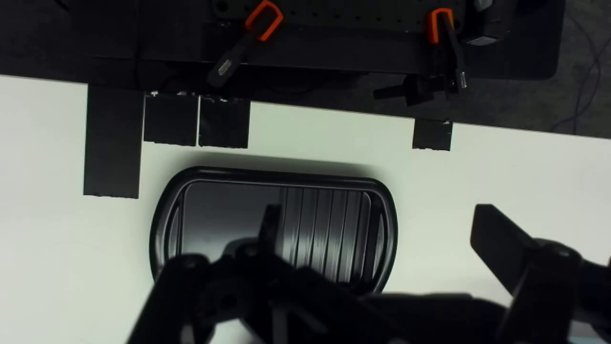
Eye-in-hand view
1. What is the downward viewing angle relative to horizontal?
76 deg
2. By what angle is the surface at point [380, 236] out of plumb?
29 deg
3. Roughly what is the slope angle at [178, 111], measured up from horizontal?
1 deg
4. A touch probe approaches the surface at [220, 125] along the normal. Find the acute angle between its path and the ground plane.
90 deg
